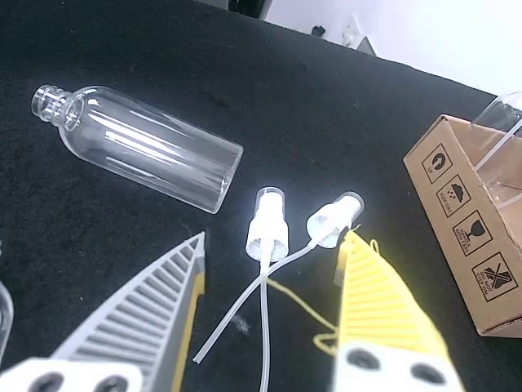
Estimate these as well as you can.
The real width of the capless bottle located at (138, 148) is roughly 1.8 inches.
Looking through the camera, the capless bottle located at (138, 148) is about 8.1 inches away.
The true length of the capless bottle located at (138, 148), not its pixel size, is 4.8 inches.
